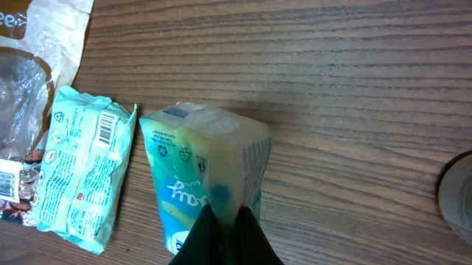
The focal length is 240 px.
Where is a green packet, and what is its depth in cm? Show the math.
Pixel: (84, 164)
Edge pixels: (69, 240), (97, 96)
Size in the image = sqrt((97 - 69)**2 + (240 - 96)**2) = 147 px
True size ~ 12.4 cm
Depth = focal length * true size / size in the image = 240 * 12.4 / 147 = 20.2 cm
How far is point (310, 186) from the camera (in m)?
0.183
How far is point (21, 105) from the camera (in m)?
0.206
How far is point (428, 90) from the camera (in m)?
0.164
